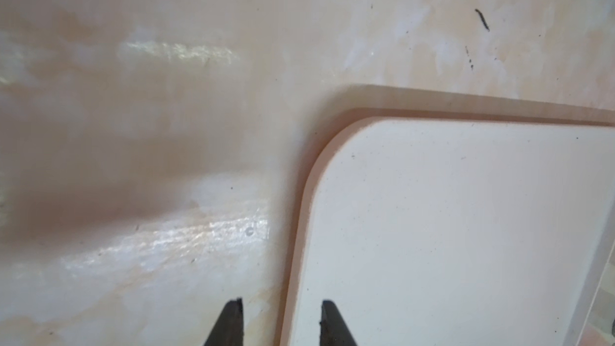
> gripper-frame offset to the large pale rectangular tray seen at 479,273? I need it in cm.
13.9 centimeters to the right, 10.1 centimeters down, 10.0 centimeters forward
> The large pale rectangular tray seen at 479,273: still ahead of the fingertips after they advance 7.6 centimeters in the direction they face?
yes
